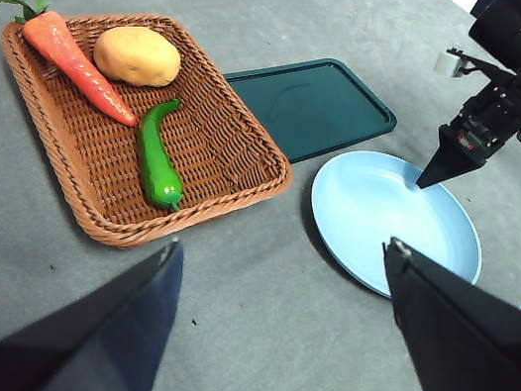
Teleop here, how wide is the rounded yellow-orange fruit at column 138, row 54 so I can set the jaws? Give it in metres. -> I'd estimate 0.091 metres.
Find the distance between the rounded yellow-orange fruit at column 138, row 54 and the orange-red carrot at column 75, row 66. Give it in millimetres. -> About 64 millimetres, straight-line.
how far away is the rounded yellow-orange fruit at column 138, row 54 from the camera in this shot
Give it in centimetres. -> Somewhere near 48.5 centimetres.
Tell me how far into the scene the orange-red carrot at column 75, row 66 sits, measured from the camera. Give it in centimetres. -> Somewhere near 45.2 centimetres.
